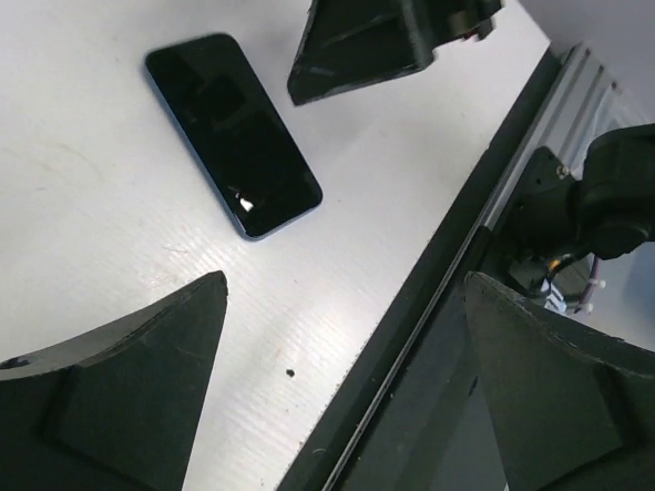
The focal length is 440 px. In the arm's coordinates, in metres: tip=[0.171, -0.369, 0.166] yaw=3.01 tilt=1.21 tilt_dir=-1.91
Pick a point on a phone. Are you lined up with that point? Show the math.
Phone: at (215, 96)
Spot straight below the gripper: (231, 316)
Gap right in the picture ≈ -0.025 m
Gap up in the picture ≈ 0.149 m
Picture right, in the arm's axes = (cos(yaw), sin(yaw)) = (cos(3.01), sin(3.01)) = (-0.991, 0.131)
Picture up, in the arm's axes = (-sin(yaw), cos(yaw)) = (-0.131, -0.991)
Move = gap right × picture right + gap up × picture up = -0.025 × (-0.991, 0.131) + 0.149 × (-0.131, -0.991) = (0.005, -0.151) m
New position = tip + move = (0.171, -0.369) + (0.005, -0.151) = (0.176, -0.520) m
Distance to move = √(0.005² + (-0.151)²) = 0.151 m
Lined up (within 0.02 m)? 0.151 ≥ 0.02, so no
